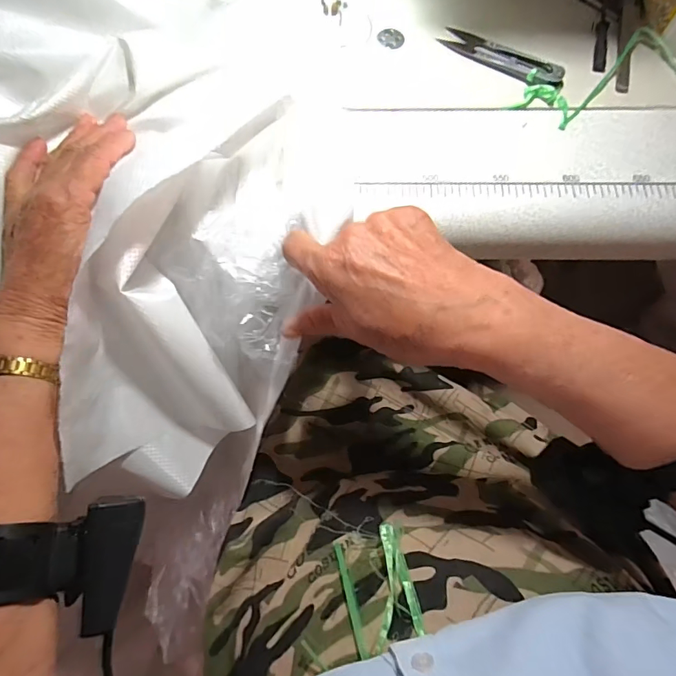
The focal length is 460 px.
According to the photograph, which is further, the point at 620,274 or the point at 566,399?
the point at 620,274

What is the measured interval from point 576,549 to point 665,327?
21.53 inches

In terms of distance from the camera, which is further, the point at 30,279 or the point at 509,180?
the point at 509,180

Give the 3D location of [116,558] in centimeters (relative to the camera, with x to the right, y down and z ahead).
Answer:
(-12.6, 12.6, 26.1)

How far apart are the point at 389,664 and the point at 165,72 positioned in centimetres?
38.6

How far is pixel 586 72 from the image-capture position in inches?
13.82

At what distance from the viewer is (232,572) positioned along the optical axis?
14.61 inches

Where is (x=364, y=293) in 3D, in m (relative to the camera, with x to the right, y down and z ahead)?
(0.014, -0.024, 0.245)

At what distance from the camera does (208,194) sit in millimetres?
306

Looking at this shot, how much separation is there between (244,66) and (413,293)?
23.6 cm

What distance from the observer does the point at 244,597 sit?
38.2 cm

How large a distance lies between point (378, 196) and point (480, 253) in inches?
3.38

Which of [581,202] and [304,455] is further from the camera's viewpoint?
[304,455]

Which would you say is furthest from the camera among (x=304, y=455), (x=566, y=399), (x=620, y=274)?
(x=620, y=274)

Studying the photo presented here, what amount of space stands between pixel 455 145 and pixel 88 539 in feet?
1.135

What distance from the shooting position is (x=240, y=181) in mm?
309

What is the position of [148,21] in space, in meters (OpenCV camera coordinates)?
(-0.131, -0.219, 0.316)

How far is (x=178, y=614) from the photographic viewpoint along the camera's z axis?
41.1 cm

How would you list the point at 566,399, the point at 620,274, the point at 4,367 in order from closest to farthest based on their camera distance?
the point at 566,399, the point at 4,367, the point at 620,274

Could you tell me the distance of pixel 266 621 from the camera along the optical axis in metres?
0.327

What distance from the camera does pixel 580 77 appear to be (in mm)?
351

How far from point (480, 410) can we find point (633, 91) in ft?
0.921

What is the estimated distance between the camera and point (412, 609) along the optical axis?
26.2cm
